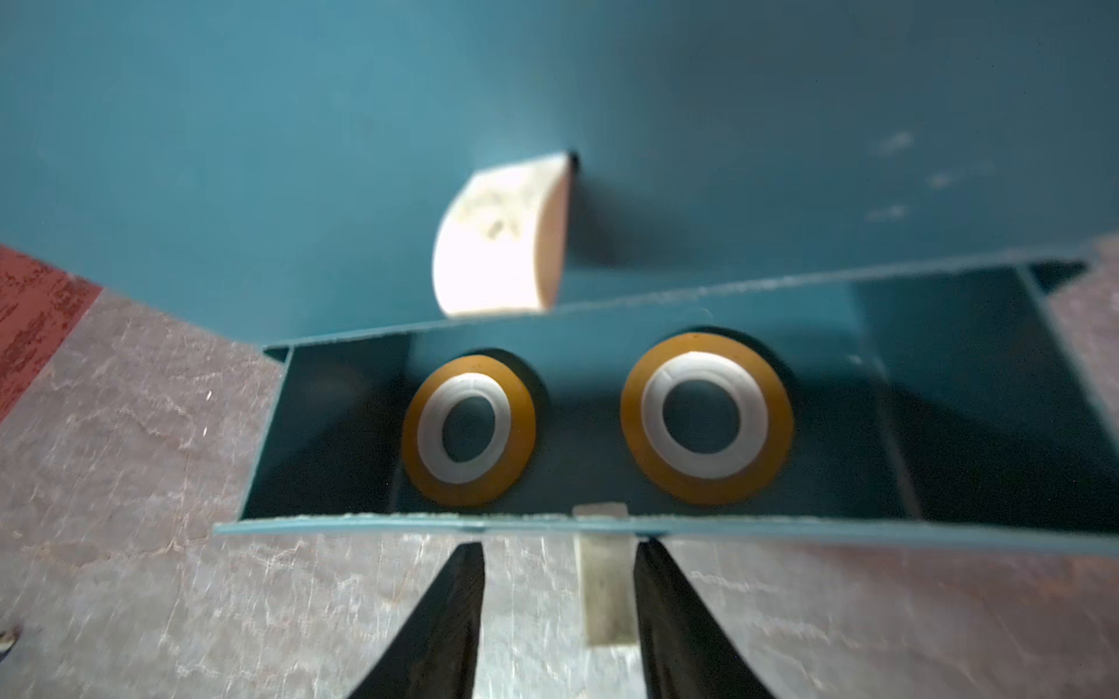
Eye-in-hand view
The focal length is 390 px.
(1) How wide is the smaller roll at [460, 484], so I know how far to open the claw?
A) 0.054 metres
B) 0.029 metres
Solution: A) 0.054 metres
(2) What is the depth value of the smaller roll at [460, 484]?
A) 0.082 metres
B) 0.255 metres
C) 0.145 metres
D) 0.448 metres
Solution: C) 0.145 metres
